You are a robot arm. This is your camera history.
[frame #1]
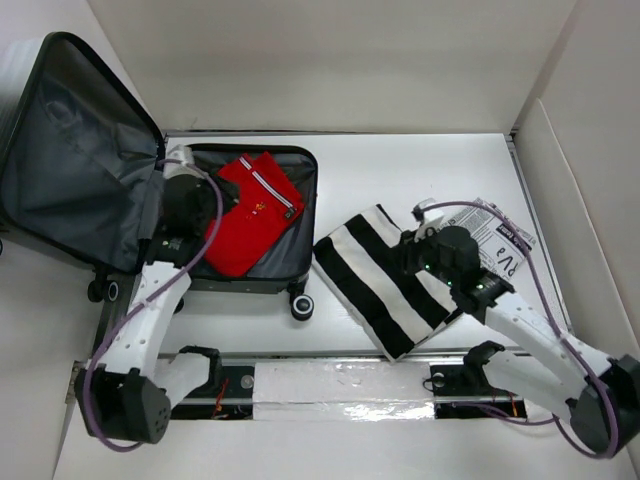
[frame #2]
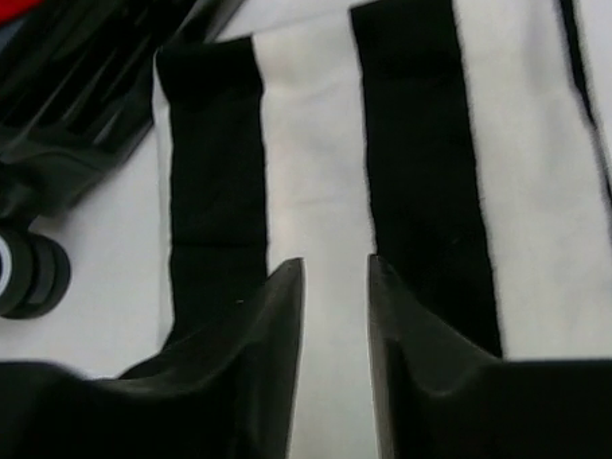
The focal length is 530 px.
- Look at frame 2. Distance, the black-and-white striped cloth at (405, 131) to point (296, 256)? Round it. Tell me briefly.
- Best guess: 0.09 m.
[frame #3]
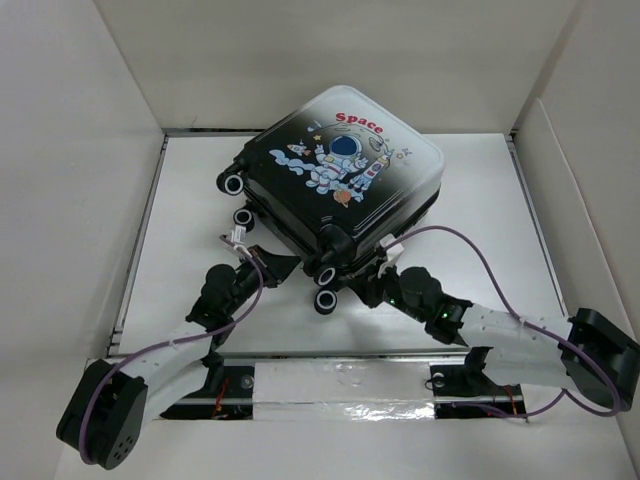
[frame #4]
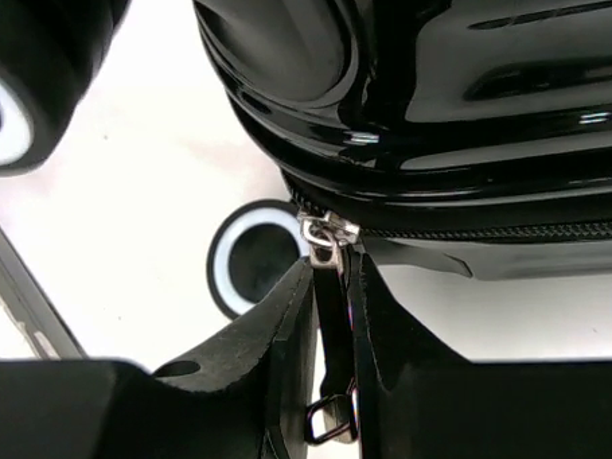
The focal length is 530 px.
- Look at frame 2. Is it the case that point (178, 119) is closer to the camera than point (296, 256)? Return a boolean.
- False
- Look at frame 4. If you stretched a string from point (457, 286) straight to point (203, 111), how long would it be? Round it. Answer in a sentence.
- They're about 0.19 m apart.
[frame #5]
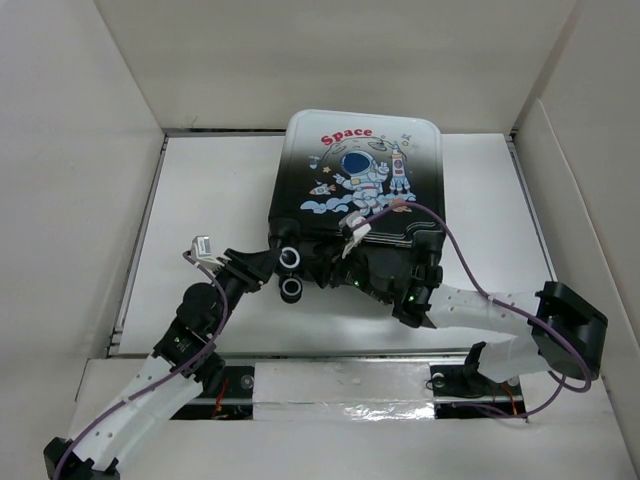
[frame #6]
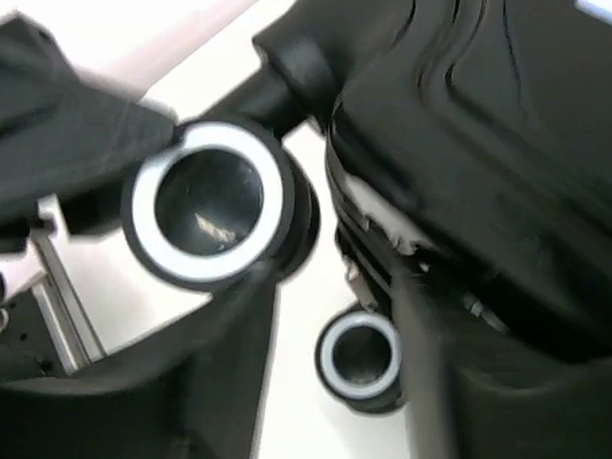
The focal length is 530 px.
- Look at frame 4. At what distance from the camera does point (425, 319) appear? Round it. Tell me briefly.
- Roughly 0.24 m.
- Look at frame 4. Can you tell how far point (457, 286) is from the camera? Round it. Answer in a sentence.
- Point (457, 286) sits about 0.24 m away.
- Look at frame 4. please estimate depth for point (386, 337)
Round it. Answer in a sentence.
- That's 0.09 m.
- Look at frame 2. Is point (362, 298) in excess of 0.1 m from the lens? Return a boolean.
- True
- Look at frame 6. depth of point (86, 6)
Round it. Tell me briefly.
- 0.56 m or so.
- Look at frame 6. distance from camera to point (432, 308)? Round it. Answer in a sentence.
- I'd say 0.10 m.
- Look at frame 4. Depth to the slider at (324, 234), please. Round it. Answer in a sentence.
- It's roughly 0.13 m from the lens.
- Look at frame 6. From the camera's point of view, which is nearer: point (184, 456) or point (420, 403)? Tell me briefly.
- Point (184, 456), by the look of it.
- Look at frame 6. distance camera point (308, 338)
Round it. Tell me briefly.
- Around 0.36 m.
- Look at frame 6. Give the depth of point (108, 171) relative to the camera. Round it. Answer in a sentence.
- Its depth is about 0.16 m.
